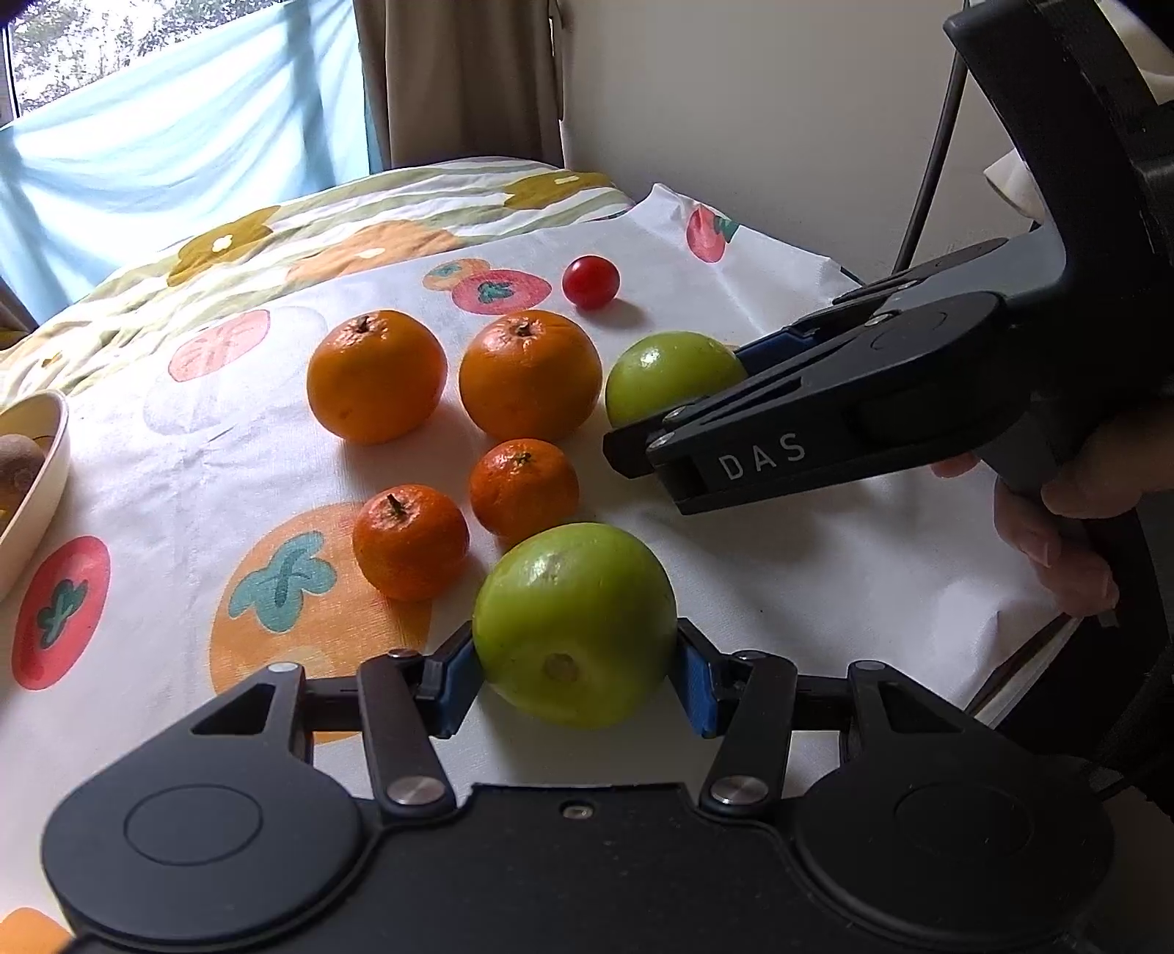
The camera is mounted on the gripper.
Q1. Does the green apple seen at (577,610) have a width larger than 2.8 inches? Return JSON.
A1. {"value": false}

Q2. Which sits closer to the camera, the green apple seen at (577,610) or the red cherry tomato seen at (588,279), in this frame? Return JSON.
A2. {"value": "green apple"}

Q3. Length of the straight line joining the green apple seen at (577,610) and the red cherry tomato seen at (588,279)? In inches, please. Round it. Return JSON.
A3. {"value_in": 9}

